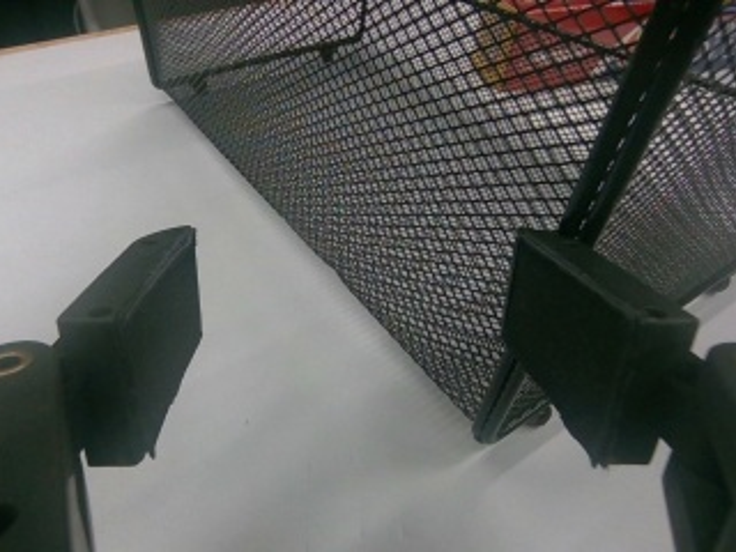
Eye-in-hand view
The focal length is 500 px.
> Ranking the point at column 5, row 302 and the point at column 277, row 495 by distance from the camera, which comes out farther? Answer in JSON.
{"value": "point at column 5, row 302"}
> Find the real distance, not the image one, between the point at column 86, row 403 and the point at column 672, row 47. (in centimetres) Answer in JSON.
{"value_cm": 10.2}
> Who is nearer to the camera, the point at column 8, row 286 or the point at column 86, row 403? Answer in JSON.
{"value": "point at column 86, row 403"}
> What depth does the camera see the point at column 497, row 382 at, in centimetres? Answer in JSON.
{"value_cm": 13.8}
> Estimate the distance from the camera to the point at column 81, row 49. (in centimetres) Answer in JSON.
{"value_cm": 39.3}
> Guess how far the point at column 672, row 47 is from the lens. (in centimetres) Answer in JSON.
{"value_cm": 7.4}
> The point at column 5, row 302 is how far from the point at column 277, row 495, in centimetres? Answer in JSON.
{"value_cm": 14.1}
